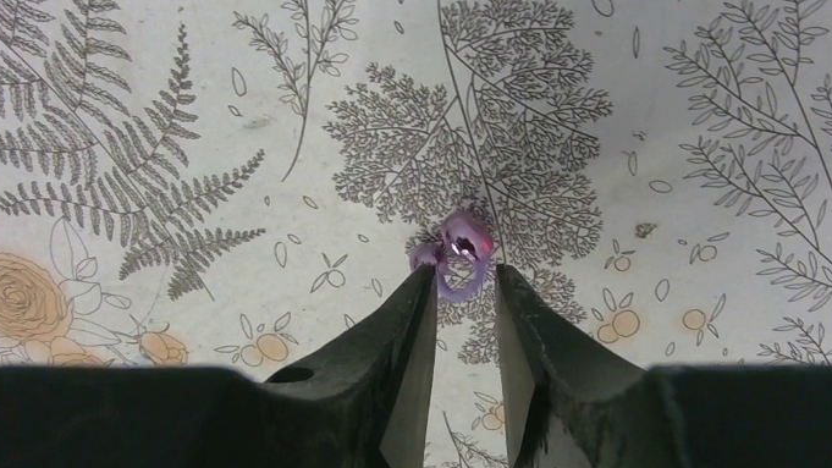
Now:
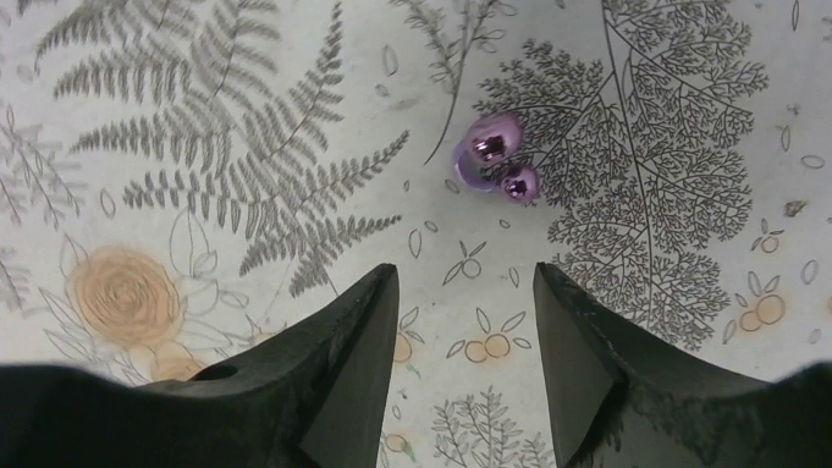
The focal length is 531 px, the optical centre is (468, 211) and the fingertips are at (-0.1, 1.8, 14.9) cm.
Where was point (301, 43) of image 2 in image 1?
[151, 63]
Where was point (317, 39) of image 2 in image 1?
[165, 60]
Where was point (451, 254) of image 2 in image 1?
[315, 265]
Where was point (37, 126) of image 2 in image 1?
out of view
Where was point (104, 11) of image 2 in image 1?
out of view
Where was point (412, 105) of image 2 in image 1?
[264, 125]
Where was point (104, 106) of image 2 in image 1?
out of view
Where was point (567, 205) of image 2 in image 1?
[422, 222]
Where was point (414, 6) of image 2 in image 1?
[256, 30]
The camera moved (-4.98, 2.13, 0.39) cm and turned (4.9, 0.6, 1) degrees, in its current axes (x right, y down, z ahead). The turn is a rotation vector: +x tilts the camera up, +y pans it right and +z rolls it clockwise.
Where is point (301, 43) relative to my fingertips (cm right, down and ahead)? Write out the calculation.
Match in image 1: (151, 63)
Lens distortion: small
With the camera's turn undone = (151, 63) rotated by (-4.9, -0.6, -1) degrees = (148, 116)
Parallax in x = 148 - 301 = -153 px
Pixels from centre = 148 - 468 = -320 px
Depth = (focal length · move right - pixels from centre · move ahead) / parallax = (531 · (-4.98) - (-320) · 0.39) / (-153) = (-2644.38 - (-124.8)) / (-153) = -2519.58 / (-153) = 16.5 cm
Right of the camera = (x - centre x) · depth / focal length = (301 - 468) · 16.5 / 531 = -5.2 cm
Down from the camera = (y - centre y) · depth / focal length = (43 - 211) · 16.5 / 531 = -5.2 cm
From the fingertips = (right, down, depth) - fingertips = (-5.2, -5.2, 16.5) - (-0.1, 1.8, 14.9) = (-5.1, -7.0, 1.6) cm
Is that point where the fingertips would close? no
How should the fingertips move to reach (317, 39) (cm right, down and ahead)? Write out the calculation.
Match in image 1: (165, 60)
Lens distortion: small
With the camera's turn undone = (165, 60) rotated by (-4.9, -0.6, -1) degrees = (162, 113)
Parallax in x = 162 - 317 = -155 px
Pixels from centre = 162 - 468 = -306 px
Depth = (focal length · move right - pixels from centre · move ahead) / parallax = (531 · (-4.98) - (-306) · 0.39) / (-155) = (-2644.38 - (-119.34)) / (-155) = -2525.04 / (-155) = 16.3 cm
Right of the camera = (x - centre x) · depth / focal length = (317 - 468) · 16.3 / 531 = -4.6 cm
Down from the camera = (y - centre y) · depth / focal length = (39 - 211) · 16.3 / 531 = -5.3 cm
From the fingertips = (right, down, depth) - fingertips = (-4.6, -5.3, 16.3) - (-0.1, 1.8, 14.9) = (-4.5, -7.1, 1.4) cm
Is that point where the fingertips would close? no
